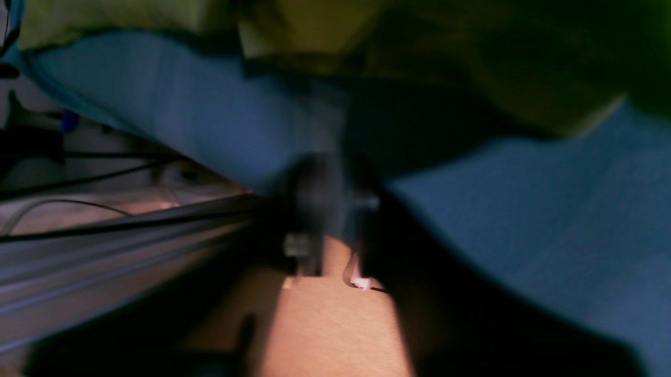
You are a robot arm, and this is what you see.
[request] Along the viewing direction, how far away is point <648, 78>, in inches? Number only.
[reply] 3.7
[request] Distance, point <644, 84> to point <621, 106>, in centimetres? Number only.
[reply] 0.9
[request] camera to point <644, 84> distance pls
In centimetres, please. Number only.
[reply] 9.6
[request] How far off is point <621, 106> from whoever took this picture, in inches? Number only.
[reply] 3.9
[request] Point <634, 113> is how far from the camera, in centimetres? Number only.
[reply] 9.9
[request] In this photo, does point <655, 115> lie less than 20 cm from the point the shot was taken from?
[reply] yes
